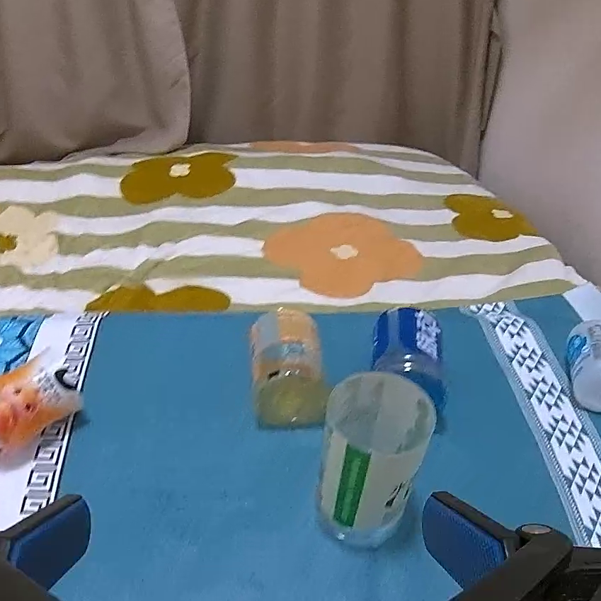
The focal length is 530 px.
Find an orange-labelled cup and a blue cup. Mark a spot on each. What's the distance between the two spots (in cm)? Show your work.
Orange-labelled cup: pixel (288, 367), depth: about 38.6 cm
Blue cup: pixel (408, 349), depth: about 39.4 cm
Offset across the image: about 9.5 cm
Depth offset = 39.4 - 38.6 = 0.8 cm
Distance = sqrt(offset across the image^2 + depth offset^2) = sqrt(9.5^2 + 0.8^2) = 9.5 cm
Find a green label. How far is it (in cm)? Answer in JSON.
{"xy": [351, 485], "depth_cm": 29.4}
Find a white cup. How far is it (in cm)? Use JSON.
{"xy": [597, 367], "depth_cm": 40.1}
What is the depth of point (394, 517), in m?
0.320
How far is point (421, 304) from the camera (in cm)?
84.1
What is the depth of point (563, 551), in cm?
8.4
